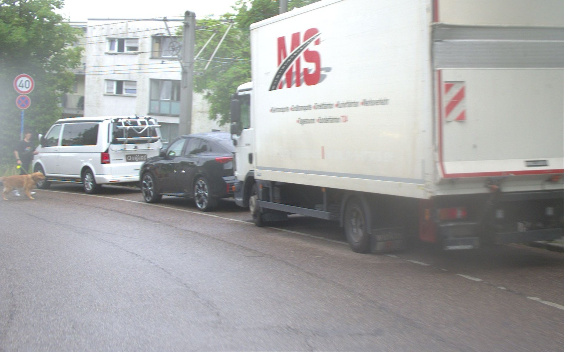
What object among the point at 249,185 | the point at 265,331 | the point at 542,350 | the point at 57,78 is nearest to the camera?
the point at 542,350

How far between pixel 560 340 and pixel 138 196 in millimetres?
17593

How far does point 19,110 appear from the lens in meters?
30.5

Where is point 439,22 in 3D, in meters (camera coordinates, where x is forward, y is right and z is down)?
(10.50, 1.67, -1.55)

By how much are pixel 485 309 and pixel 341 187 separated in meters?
4.57

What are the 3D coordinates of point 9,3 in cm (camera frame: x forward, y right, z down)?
(3069, -824, -511)

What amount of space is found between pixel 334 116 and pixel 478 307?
16.0 ft

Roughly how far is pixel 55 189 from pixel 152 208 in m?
6.90

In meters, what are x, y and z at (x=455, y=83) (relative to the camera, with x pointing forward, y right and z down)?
(10.81, 1.88, -0.95)

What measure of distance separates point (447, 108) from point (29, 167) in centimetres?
1678

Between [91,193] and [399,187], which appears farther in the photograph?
[91,193]

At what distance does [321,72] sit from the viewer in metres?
13.9

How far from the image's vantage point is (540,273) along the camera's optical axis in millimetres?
11298

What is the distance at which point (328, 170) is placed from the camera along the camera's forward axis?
1383cm

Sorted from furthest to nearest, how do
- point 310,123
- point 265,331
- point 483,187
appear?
1. point 310,123
2. point 483,187
3. point 265,331

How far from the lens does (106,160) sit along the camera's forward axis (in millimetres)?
25248

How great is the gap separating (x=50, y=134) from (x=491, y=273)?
1888 centimetres

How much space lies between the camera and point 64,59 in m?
31.4

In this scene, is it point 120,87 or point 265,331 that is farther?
point 120,87

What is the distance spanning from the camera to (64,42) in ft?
103

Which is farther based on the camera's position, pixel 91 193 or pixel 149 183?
pixel 91 193

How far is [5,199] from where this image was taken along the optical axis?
83.1 ft

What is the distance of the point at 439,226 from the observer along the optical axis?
11.9 metres
